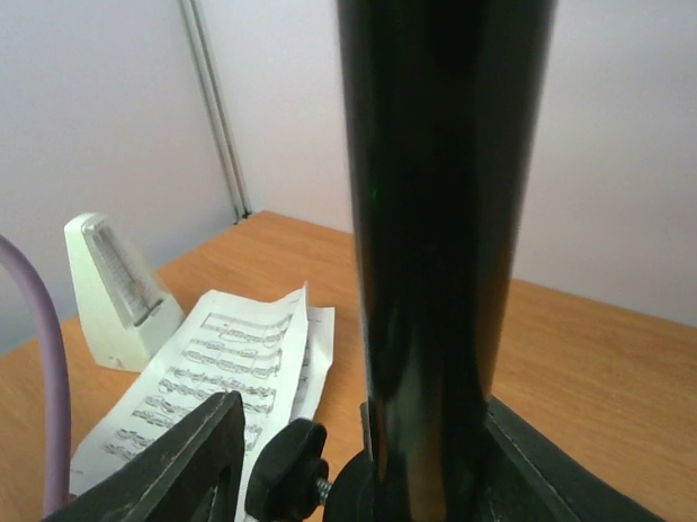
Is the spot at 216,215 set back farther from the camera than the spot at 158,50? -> yes
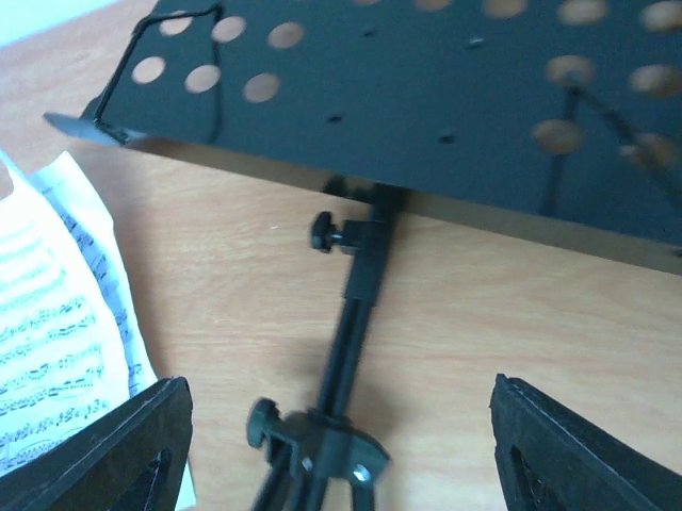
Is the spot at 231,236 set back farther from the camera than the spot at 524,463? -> yes
